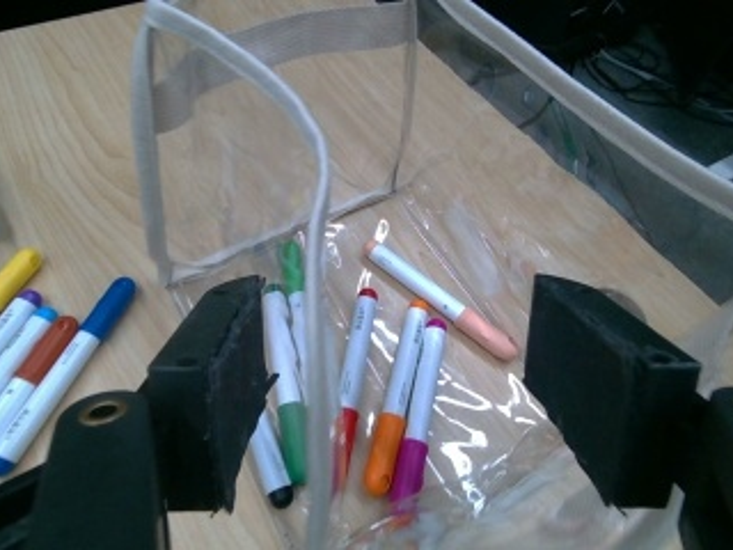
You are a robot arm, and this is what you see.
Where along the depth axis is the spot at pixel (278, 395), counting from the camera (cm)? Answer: 30.5cm
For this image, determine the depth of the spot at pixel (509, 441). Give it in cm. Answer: 32.1cm
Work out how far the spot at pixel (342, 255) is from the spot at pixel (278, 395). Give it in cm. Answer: 12.4cm
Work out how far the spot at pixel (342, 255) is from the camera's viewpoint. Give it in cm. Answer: 38.4cm
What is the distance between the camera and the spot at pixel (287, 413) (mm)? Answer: 297mm
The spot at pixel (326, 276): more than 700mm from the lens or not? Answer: No
